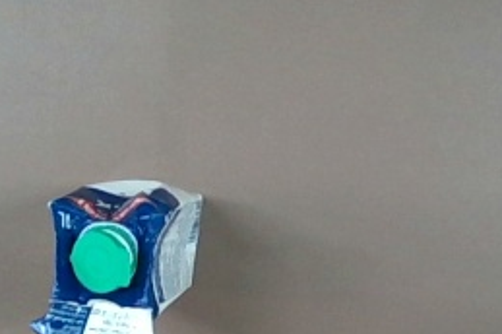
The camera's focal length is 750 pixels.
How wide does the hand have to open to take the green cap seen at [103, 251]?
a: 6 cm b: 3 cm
b: 3 cm
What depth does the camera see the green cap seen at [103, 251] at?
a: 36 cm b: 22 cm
a: 36 cm
